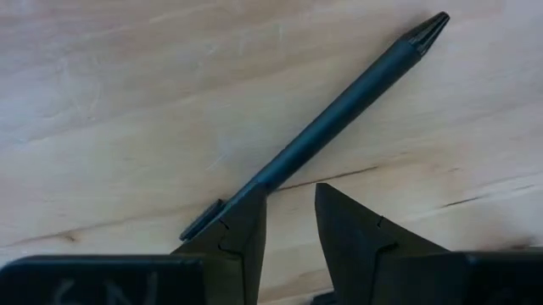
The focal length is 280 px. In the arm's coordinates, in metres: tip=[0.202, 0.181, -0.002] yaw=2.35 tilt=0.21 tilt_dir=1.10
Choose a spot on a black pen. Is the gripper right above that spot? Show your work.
Black pen: pixel (314, 127)
Spot straight below the gripper: (293, 180)
Error right in the picture ≈ 0.006 m
Error up in the picture ≈ 0.026 m
Picture right, in the arm's axes = (cos(yaw), sin(yaw)) = (cos(2.35), sin(2.35)) = (-0.703, 0.711)
Picture up, in the arm's axes = (-sin(yaw), cos(yaw)) = (-0.711, -0.703)
Move = error right · picture right + error up · picture up = 0.006 · (-0.703, 0.711) + 0.026 · (-0.711, -0.703) = (-0.023, -0.014) m
Goal = tip + move = (0.202, 0.181) + (-0.023, -0.014) = (0.179, 0.167) m
Distance to move = √((-0.023)² + (-0.014)²) = 0.027 m
Lined up (within 0.02 m)? 0.027 ≥ 0.02, so no
